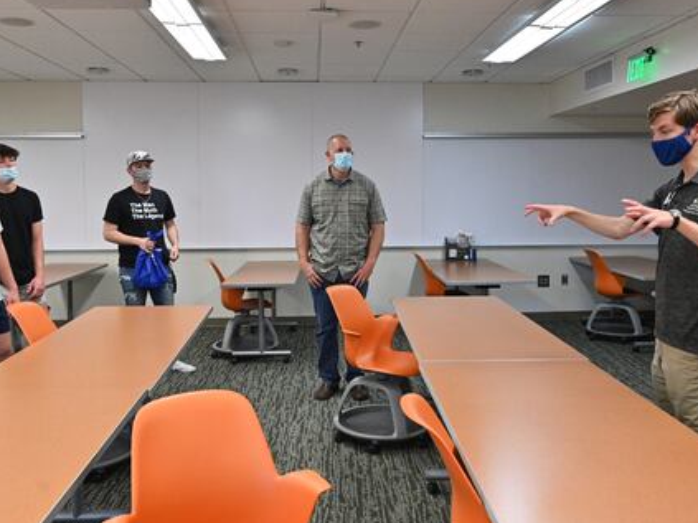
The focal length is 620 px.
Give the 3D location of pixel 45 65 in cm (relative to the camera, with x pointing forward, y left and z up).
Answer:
(556, 277, 179)

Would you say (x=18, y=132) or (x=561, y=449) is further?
(x=18, y=132)

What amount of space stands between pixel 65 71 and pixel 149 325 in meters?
3.90

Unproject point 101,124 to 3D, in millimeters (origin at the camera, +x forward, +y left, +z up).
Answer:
(6488, 2627, 1456)

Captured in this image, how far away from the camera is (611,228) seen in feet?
7.34

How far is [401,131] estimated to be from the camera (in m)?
6.68

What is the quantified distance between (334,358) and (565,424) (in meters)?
2.62

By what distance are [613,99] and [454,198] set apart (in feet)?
6.34

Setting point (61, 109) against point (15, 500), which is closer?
point (15, 500)

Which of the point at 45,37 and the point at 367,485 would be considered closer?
the point at 367,485

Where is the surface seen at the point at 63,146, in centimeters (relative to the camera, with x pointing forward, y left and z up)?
(650, 304, 123)

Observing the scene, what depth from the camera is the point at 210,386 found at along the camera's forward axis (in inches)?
183

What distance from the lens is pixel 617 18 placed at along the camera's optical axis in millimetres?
4117

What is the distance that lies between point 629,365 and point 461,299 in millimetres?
2182

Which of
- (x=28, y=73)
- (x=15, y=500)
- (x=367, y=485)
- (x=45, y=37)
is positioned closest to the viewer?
(x=15, y=500)

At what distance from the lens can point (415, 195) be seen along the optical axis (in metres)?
6.77

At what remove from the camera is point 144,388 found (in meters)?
2.17

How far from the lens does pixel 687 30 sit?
4.15 metres

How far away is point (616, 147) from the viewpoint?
6.86m

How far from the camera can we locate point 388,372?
11.1 feet

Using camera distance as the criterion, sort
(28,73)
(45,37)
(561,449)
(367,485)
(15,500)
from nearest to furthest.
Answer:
(15,500)
(561,449)
(367,485)
(45,37)
(28,73)

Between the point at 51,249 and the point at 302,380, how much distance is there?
3.51m

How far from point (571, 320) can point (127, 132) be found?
5275 millimetres
